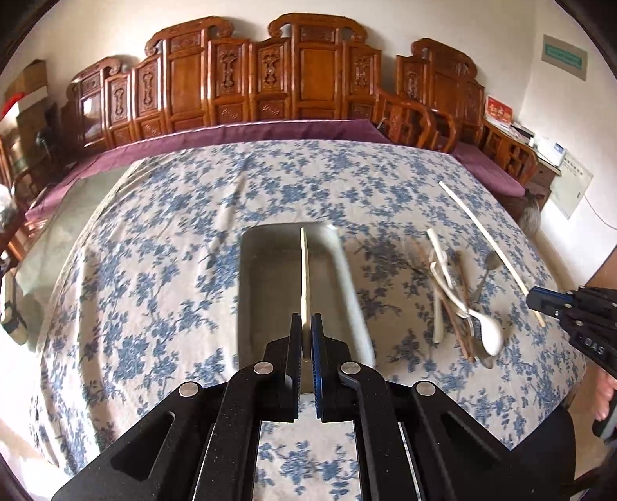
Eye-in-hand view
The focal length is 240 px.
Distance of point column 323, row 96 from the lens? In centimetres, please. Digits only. 109.6
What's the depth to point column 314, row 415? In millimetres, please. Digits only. 202
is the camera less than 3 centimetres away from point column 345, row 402 no
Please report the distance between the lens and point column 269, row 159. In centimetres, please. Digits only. 55.4
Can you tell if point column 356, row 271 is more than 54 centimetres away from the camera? no
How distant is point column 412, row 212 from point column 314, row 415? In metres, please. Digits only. 0.393
